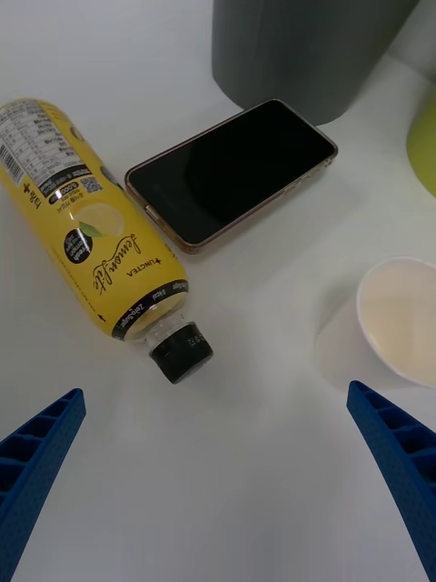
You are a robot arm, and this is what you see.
What depth does the camera see the spot at (341,508) at in mm?
215 millimeters.
Of the smartphone at (231,172) and the paper cup at (397,321), which has the smaller depth?
The paper cup.
Please identify which of the spot at (324,160) and the yellow-label bottle at (85,231) is nearest the camera.
The yellow-label bottle at (85,231).
